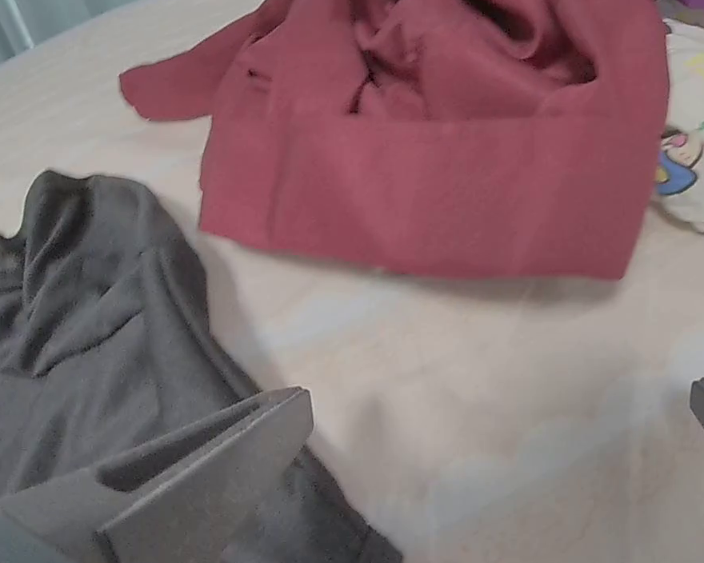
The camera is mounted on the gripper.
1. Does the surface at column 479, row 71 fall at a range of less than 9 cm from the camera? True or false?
false
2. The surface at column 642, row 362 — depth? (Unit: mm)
It's about 111 mm away.
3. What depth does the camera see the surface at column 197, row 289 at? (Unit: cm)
Its depth is about 16.2 cm.
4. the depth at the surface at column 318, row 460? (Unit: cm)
12.7 cm.
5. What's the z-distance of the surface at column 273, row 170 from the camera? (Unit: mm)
Roughly 141 mm.
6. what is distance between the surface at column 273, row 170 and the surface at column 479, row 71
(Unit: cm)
Roughly 8.0 cm.
